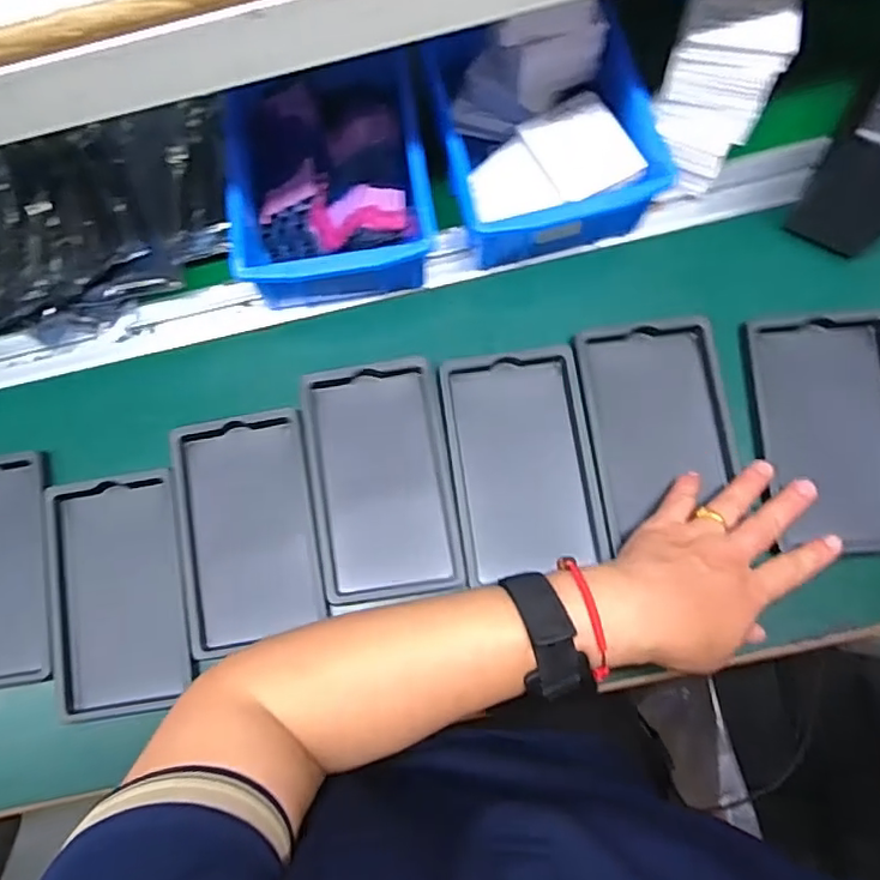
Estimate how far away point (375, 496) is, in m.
0.453
